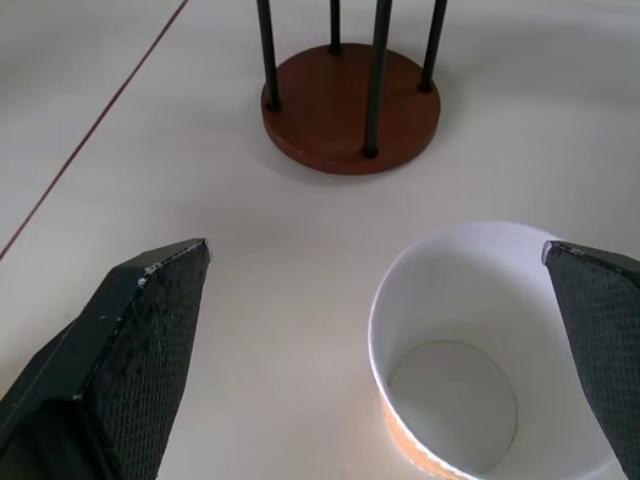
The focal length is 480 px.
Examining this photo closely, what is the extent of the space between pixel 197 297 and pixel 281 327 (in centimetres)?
12.3

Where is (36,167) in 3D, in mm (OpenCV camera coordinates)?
(-157, -40, 267)

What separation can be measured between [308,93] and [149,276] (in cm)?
21.6

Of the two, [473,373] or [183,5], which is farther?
[183,5]

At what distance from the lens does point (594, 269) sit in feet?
0.27

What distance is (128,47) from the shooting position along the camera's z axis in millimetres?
314

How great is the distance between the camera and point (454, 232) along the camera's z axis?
0.14 metres

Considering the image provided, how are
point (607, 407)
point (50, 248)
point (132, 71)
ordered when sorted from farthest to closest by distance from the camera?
point (132, 71) > point (50, 248) > point (607, 407)

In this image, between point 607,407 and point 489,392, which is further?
point 489,392

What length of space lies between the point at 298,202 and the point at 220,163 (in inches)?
2.01

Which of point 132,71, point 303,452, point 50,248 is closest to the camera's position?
point 303,452

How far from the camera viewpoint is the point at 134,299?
70 millimetres

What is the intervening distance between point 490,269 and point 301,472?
10.6cm

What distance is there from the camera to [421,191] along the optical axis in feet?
0.81

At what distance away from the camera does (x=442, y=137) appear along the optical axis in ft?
0.87

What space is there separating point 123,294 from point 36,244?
0.677 ft

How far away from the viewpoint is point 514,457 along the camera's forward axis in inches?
7.00

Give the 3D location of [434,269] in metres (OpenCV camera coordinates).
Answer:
(0.036, 0.009, 0.150)

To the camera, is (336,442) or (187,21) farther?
(187,21)

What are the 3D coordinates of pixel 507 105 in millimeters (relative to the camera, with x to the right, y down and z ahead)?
(109, -79, 276)

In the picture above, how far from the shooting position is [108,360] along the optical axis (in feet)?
0.20

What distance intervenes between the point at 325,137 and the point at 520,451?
0.17m

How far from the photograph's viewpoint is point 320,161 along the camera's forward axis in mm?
249
